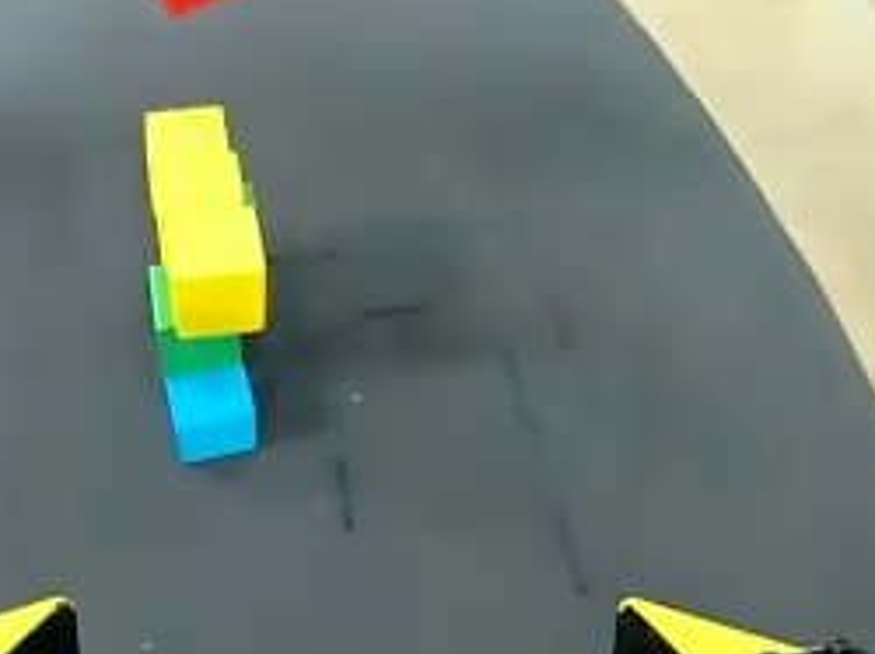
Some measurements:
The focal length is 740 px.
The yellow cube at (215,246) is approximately 29 mm in width.
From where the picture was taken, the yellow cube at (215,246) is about 230 mm away.
